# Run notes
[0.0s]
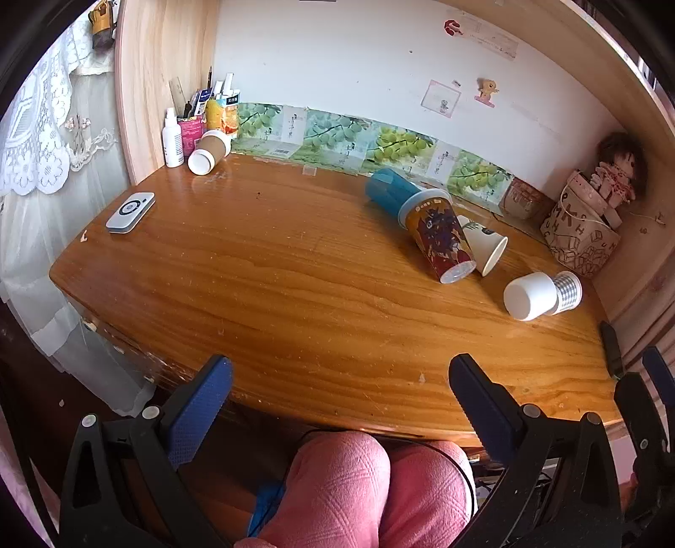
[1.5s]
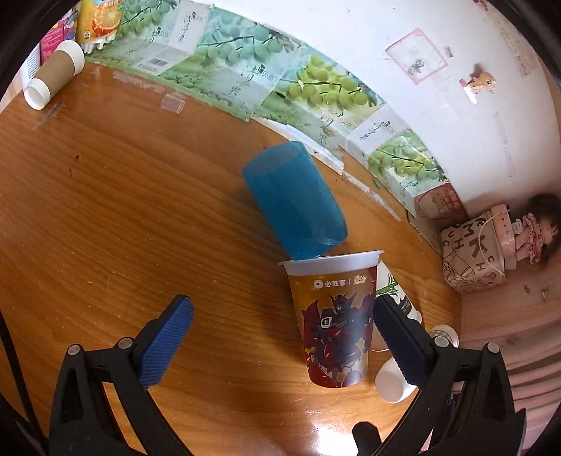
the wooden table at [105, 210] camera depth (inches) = 5.5
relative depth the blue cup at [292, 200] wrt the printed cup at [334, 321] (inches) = 1.3
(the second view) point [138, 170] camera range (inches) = 6.4
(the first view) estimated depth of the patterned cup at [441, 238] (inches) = 12.2
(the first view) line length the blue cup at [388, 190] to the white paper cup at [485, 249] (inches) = 6.9
